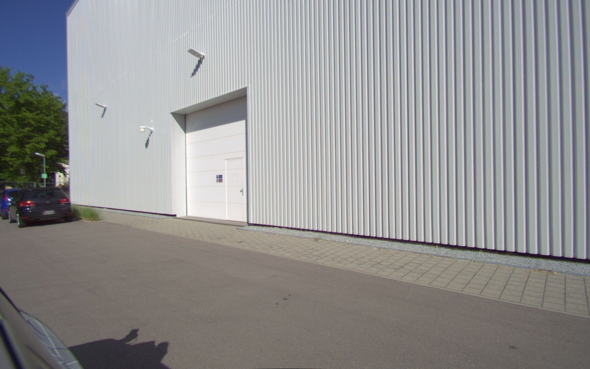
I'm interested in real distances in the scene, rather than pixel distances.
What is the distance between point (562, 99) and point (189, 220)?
11335mm

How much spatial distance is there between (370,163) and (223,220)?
6.56 m

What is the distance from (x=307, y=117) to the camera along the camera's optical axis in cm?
808

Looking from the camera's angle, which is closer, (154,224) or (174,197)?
(154,224)

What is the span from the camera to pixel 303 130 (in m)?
8.16

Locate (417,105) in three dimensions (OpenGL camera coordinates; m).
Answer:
(2.58, 1.55, -6.24)

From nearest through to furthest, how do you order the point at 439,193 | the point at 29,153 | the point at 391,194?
the point at 439,193 → the point at 391,194 → the point at 29,153

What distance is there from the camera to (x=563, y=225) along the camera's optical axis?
473 cm

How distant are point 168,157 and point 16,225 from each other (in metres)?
5.85

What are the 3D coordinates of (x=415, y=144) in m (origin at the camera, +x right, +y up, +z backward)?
(2.53, 0.76, -6.20)

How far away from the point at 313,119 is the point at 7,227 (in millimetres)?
12784

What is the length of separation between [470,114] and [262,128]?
216 inches

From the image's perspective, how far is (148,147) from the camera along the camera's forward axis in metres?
14.5

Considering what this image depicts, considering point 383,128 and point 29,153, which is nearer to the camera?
point 383,128

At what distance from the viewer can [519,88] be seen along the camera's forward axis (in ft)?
16.6

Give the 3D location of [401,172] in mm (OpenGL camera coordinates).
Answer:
(2317, 216, -6420)

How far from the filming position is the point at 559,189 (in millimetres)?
4764

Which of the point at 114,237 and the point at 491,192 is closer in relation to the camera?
the point at 491,192

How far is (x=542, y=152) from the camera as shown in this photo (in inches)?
194

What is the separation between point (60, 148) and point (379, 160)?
43.9 metres

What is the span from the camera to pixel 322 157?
7734 mm

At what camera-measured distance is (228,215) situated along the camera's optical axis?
1143cm

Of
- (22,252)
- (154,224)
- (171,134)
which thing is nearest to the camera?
(22,252)
